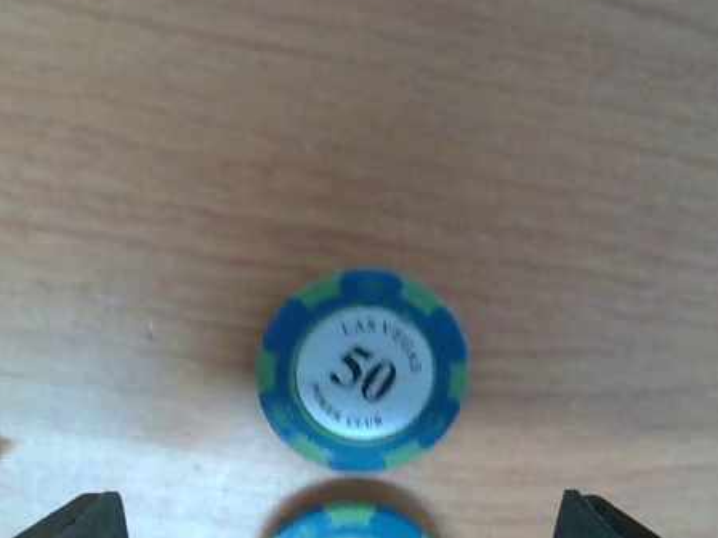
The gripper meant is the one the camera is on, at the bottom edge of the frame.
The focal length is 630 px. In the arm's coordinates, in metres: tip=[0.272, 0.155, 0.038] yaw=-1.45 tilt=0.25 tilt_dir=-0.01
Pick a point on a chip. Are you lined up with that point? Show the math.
Chip: at (361, 364)
Going straight down, the gripper lands at: (335, 455)
Gap right in the image ≈ 0.005 m
Gap up in the image ≈ 0.019 m
Image right, in the arm's axes = (cos(yaw), sin(yaw)) = (cos(-1.45), sin(-1.45)) = (0.121, -0.993)
Image up, in the arm's axes = (-sin(yaw), cos(yaw)) = (0.993, 0.121)
Move = gap right × image right + gap up × image up = 0.005 × (0.121, -0.993) + 0.019 × (0.993, 0.121) = (0.019, -0.003) m
Target = tip + move = (0.272, 0.155) + (0.019, -0.003) = (0.291, 0.152) m
Length of the move = √(0.019² + (-0.003)²) = 0.019 m
Lined up (within 0.02 m)? 0.019 < 0.02, so yes
